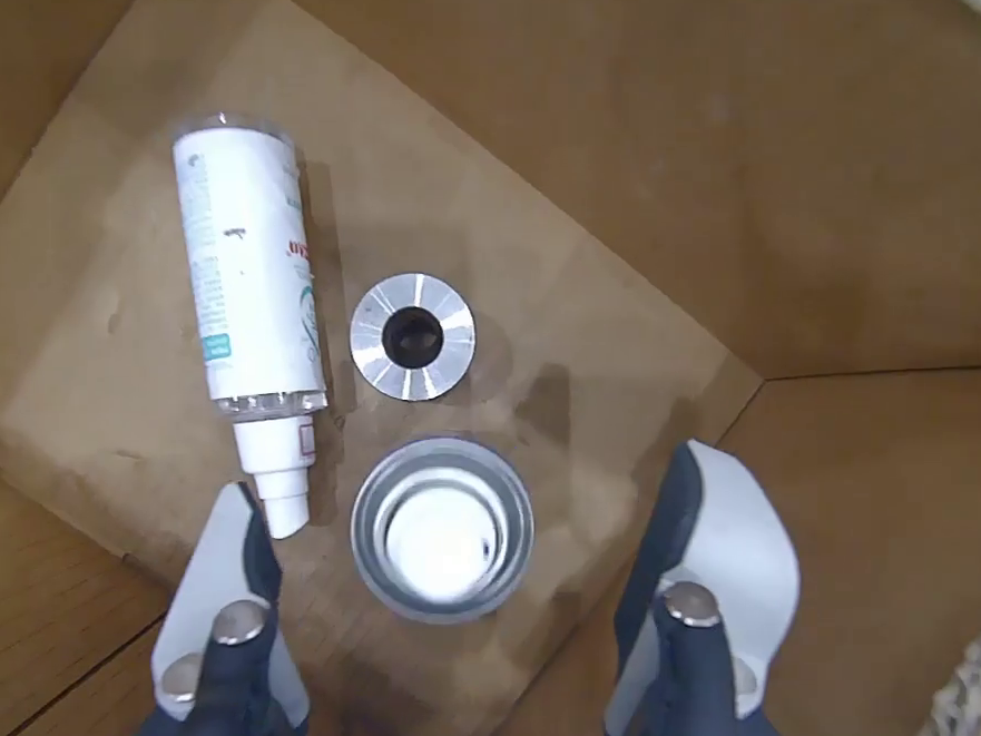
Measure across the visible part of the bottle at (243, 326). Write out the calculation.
True size: about 3.8 cm
Edge pixels: (198, 332), (315, 317)
Apparent size = sqrt((315 - 198)^2 + (332 - 317)^2) = 118 px
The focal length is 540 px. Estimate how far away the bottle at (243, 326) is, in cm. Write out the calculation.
Depth = focal length * true size / apparent size = 540 * 3.8 / 118 = 17.4 cm
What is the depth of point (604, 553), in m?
0.23
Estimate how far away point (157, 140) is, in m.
0.20
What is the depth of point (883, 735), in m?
0.10
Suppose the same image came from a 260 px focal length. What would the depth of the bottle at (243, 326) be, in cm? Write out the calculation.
Depth = focal length * true size / apparent size = 260 * 3.8 / 118 = 8.4 cm
